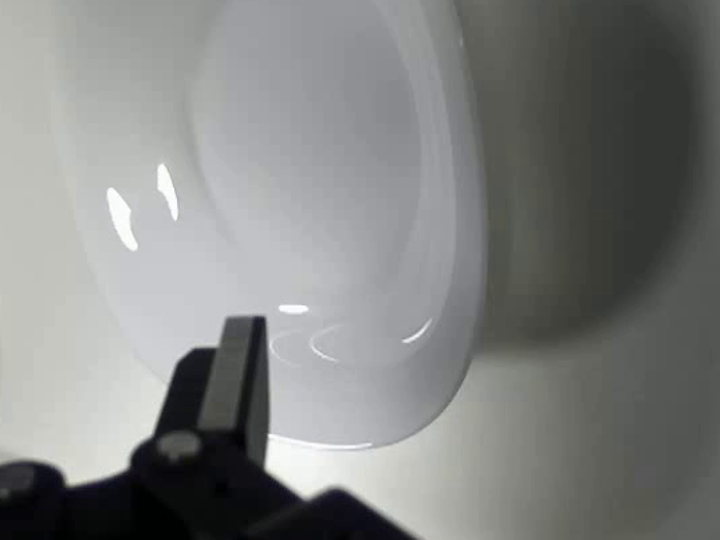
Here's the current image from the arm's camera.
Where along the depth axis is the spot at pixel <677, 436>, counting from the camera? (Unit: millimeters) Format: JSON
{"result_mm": 273}
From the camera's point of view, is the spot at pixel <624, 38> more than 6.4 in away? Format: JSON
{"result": true}
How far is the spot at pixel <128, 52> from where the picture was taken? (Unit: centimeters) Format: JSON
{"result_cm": 35.8}
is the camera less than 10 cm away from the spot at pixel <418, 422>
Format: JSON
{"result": false}
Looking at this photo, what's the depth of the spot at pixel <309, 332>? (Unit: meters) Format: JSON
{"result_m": 0.361}
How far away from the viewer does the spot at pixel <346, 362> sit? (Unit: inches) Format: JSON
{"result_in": 13.7}
